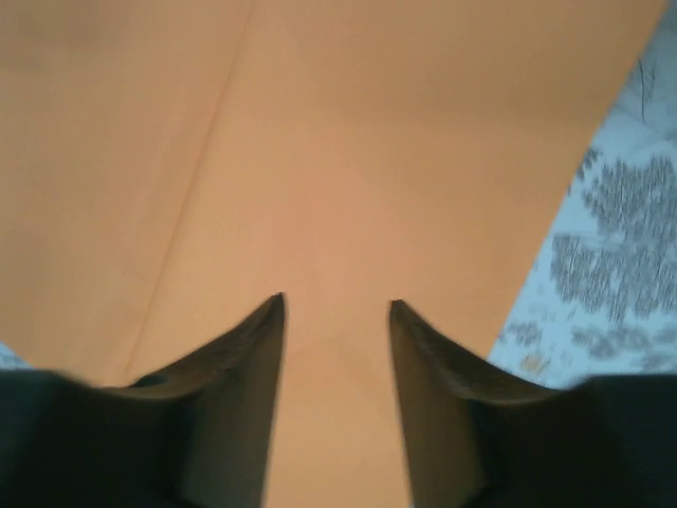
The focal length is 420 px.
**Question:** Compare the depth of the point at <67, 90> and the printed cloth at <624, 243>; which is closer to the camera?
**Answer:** the printed cloth at <624, 243>

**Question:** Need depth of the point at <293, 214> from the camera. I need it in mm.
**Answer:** about 326 millimetres

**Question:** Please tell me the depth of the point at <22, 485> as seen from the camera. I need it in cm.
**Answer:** about 3.4 centimetres

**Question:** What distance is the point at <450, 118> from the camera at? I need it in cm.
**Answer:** about 28.8 centimetres

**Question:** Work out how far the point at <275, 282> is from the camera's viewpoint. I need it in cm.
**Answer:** about 33.6 centimetres

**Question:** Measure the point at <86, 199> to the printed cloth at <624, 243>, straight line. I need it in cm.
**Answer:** about 43.3 centimetres

